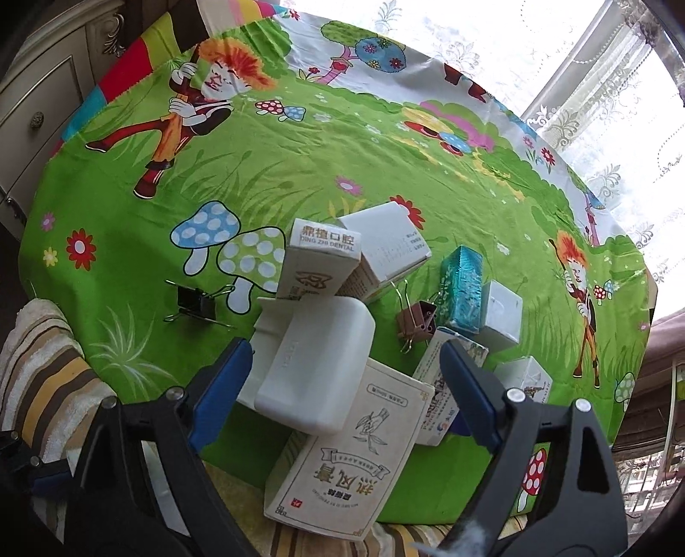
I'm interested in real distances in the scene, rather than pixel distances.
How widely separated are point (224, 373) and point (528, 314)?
11.03 inches

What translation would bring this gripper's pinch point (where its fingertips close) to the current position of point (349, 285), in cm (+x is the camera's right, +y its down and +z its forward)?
(0.0, -2.7, 1.1)

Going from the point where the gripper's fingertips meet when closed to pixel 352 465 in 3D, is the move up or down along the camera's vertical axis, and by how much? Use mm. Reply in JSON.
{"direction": "down", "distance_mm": 54}

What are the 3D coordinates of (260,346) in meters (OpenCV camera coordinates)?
(-0.052, 0.048, 0.147)

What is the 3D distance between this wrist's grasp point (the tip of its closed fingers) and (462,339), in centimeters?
6.7

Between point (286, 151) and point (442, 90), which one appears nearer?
point (286, 151)

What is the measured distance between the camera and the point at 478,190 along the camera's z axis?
0.300 meters

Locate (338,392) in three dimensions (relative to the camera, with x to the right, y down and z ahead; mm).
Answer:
(-3, 47, 90)

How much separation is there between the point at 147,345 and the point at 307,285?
0.391 ft

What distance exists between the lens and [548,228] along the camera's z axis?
329 millimetres

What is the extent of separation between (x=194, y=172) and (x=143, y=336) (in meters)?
0.145

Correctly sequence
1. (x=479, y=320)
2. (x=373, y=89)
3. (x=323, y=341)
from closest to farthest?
(x=323, y=341) < (x=479, y=320) < (x=373, y=89)

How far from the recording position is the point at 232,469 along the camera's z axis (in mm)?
114

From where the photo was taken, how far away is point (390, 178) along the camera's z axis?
0.257 meters

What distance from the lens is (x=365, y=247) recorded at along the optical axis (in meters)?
0.123

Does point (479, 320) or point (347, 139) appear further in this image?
point (347, 139)

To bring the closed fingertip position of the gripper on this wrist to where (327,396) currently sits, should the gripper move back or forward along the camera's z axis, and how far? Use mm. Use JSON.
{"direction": "back", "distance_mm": 41}

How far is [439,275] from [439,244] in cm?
3.3

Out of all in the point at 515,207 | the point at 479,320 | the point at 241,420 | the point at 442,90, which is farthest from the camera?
the point at 442,90

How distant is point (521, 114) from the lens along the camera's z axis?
408 millimetres

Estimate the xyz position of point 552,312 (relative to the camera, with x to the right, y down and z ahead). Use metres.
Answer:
(0.252, 0.056, 0.248)

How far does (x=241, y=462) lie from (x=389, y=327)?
0.456 ft

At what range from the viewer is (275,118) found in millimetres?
255

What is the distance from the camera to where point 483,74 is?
0.375 m

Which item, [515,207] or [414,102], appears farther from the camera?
[414,102]

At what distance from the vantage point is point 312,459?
0.093 metres

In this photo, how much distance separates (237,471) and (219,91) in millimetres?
381
